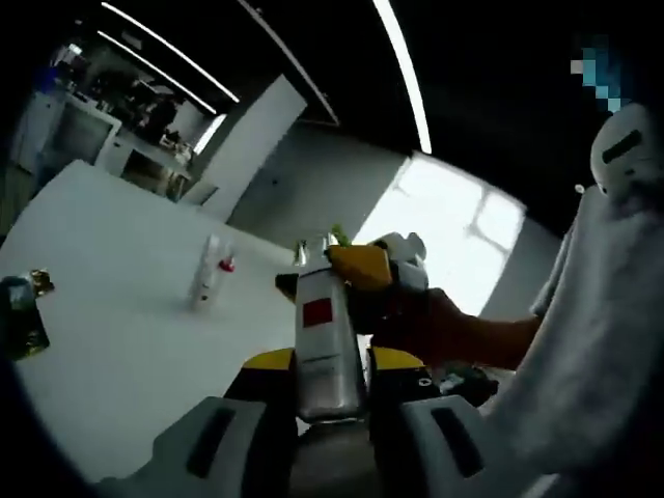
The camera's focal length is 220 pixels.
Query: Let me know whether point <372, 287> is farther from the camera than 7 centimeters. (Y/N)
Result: Y
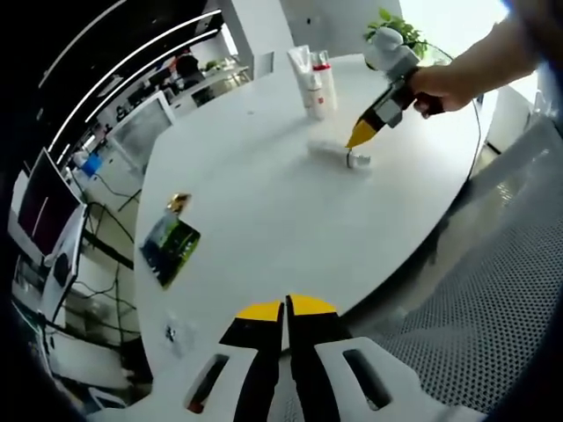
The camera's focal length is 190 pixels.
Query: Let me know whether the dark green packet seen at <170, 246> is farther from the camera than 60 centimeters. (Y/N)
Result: N
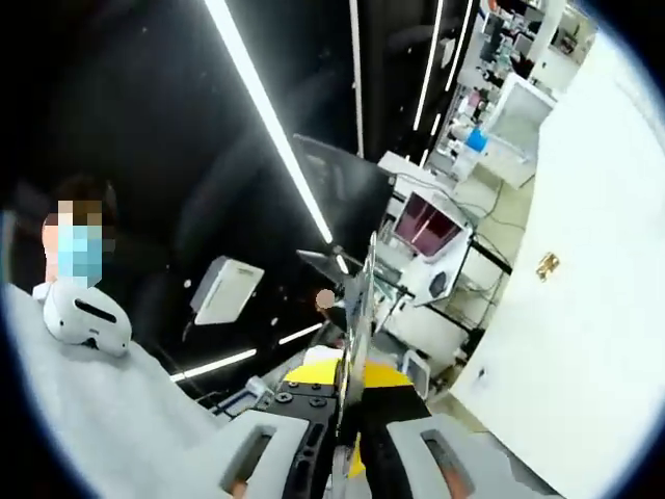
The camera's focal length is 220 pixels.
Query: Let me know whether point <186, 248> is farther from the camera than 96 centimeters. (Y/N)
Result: Y
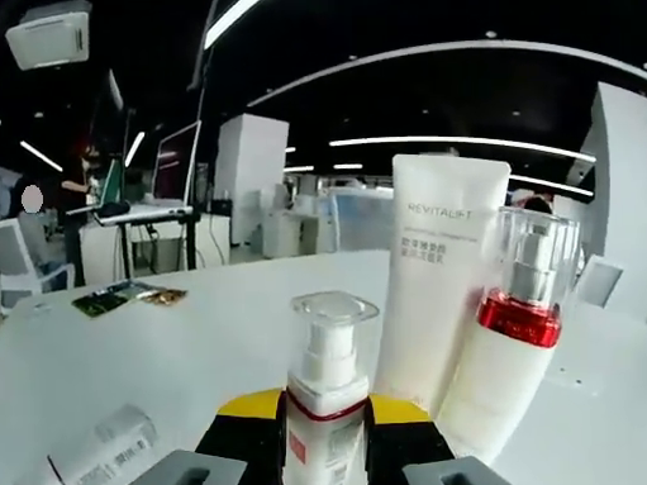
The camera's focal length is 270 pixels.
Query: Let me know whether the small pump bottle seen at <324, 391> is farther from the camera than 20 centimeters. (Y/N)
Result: N
